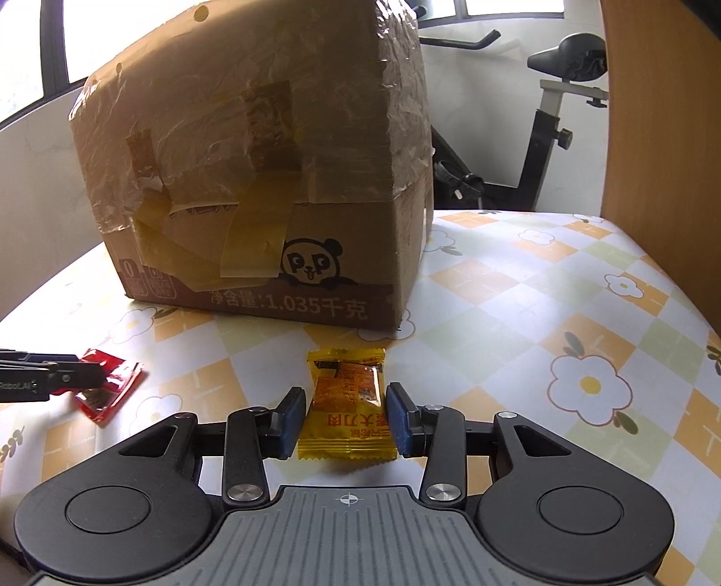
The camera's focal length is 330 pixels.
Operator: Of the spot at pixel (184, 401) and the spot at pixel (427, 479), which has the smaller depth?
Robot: spot at pixel (427, 479)
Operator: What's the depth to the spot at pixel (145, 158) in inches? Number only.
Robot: 7.9
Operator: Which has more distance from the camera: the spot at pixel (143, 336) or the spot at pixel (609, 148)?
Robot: spot at pixel (609, 148)
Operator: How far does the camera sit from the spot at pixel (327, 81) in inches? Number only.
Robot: 5.6
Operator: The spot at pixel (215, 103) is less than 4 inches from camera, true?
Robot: nope
